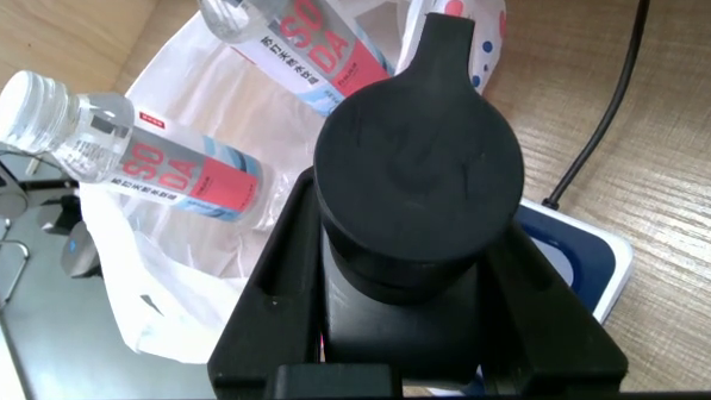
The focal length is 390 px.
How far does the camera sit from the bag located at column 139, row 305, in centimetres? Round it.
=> 27 cm from the camera.
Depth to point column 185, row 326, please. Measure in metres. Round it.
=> Approximately 0.25 m.
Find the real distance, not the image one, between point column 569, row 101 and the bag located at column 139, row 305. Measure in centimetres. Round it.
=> Estimated: 32 cm.
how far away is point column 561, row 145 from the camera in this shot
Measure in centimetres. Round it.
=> 25 cm from the camera.
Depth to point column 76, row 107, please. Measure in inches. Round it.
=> Estimated at 8 in.
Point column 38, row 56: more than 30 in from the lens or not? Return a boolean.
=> False
